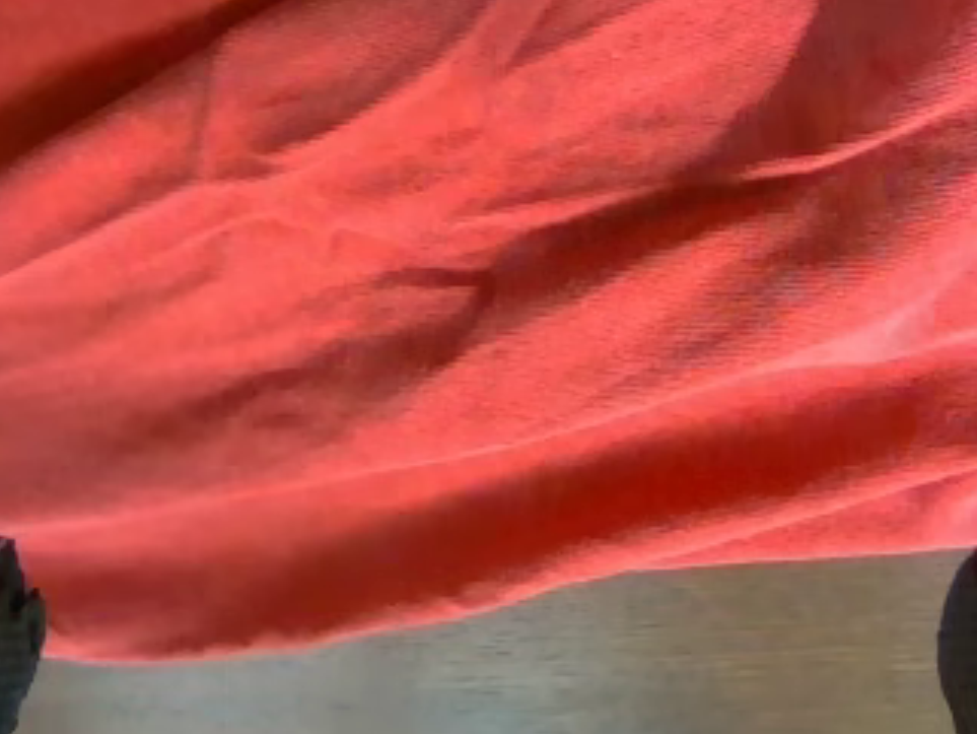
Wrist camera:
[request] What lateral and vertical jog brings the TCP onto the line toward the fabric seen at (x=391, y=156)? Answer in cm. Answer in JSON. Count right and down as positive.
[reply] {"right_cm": -1.7, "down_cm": -1.1}
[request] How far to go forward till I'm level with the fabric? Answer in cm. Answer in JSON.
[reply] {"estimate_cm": 9.2}
